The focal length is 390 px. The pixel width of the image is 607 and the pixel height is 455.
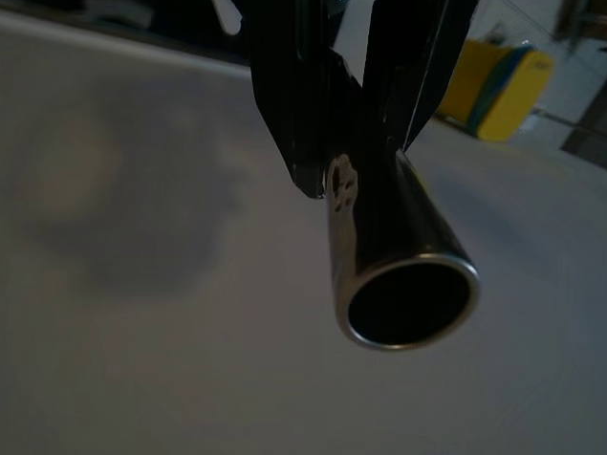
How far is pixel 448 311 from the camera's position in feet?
0.213

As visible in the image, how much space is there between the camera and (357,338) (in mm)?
65

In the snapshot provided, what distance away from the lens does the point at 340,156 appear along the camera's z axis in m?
0.068

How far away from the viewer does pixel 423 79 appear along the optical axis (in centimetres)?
7.0

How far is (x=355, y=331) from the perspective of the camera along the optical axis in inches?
2.54

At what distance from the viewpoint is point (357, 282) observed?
0.196ft
